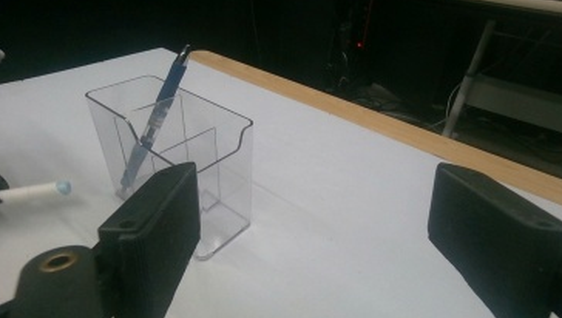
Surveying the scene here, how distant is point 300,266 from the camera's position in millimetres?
263

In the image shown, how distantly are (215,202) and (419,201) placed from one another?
214 mm

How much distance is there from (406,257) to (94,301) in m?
0.274

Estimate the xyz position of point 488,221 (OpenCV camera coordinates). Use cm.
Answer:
(4.7, 1.4, 7.5)

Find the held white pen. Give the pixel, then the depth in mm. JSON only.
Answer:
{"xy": [33, 190], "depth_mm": 282}

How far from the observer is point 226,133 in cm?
26.1

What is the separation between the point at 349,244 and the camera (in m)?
0.287

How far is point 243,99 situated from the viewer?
1.666 feet

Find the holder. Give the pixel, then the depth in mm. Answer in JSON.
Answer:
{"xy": [206, 155], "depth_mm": 270}

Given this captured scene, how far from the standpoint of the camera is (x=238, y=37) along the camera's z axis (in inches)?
60.89

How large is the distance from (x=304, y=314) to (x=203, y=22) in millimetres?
1293

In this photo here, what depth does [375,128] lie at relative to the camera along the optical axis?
49.8cm

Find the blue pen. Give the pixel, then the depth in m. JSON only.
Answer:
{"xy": [158, 119], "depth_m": 0.274}

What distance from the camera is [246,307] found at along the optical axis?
0.231 m

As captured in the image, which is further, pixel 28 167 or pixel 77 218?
pixel 28 167

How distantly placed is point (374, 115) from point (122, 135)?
1.313 ft

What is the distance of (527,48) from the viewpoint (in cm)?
168.3

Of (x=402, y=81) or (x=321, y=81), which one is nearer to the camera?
(x=321, y=81)

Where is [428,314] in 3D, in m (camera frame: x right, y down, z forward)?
(0.105, 0.110, 0.237)

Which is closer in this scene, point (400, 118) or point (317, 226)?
point (317, 226)
